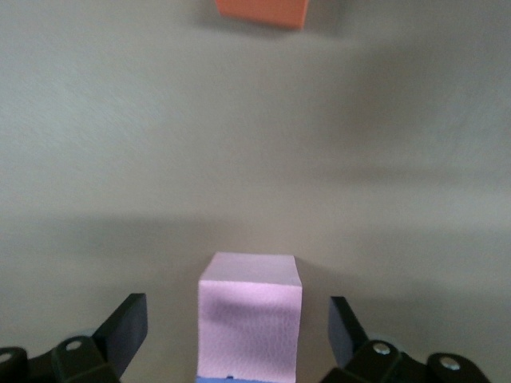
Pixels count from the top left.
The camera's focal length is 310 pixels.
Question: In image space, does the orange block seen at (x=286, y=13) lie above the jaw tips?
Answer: Yes.

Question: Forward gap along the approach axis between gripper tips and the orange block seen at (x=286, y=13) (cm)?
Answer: Approximately 6.0 cm.

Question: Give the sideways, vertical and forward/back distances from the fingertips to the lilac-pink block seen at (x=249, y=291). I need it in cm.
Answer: 0.5 cm to the right, then 0.5 cm up, then 1.5 cm forward.

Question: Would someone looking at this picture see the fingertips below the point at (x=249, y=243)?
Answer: Yes.

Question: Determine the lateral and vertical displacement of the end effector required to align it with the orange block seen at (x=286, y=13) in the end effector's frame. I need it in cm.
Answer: 2.9 cm to the right, then 18.0 cm up.

